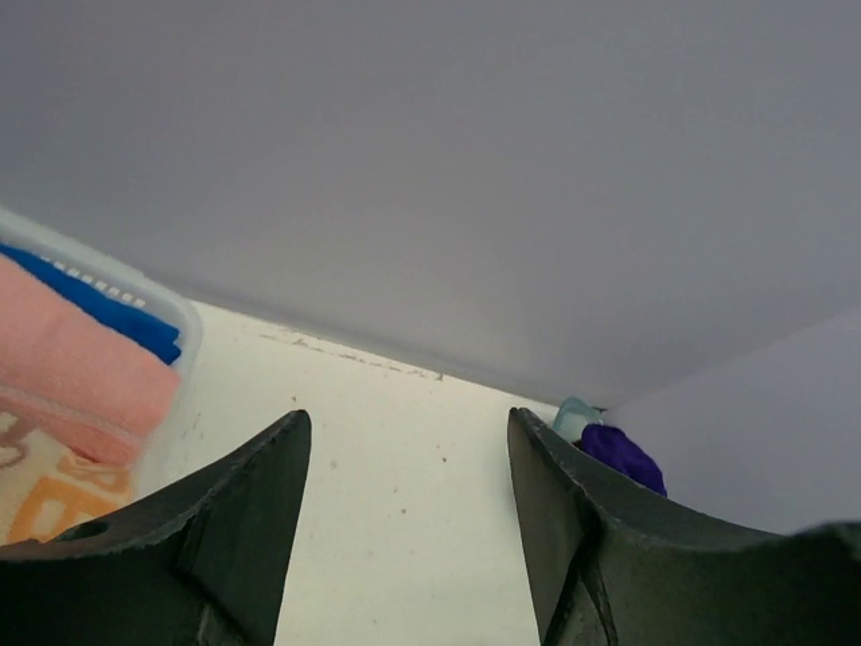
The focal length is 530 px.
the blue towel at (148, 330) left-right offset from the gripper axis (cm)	22.5 left
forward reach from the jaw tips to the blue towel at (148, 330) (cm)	19.9
